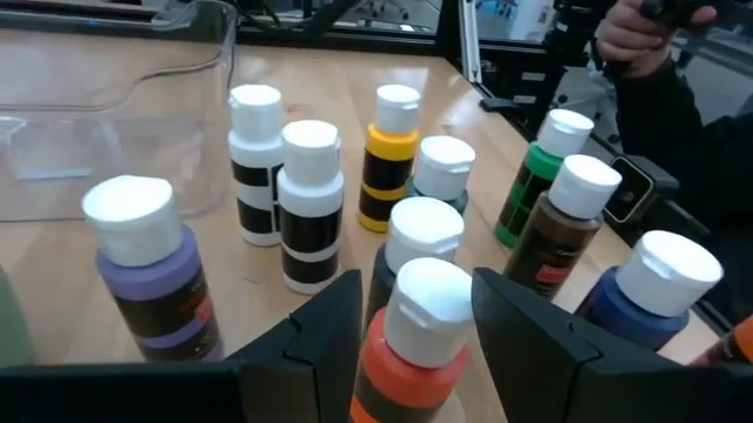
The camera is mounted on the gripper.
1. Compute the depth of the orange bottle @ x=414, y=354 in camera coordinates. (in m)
0.111 metres
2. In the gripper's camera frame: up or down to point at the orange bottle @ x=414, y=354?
down
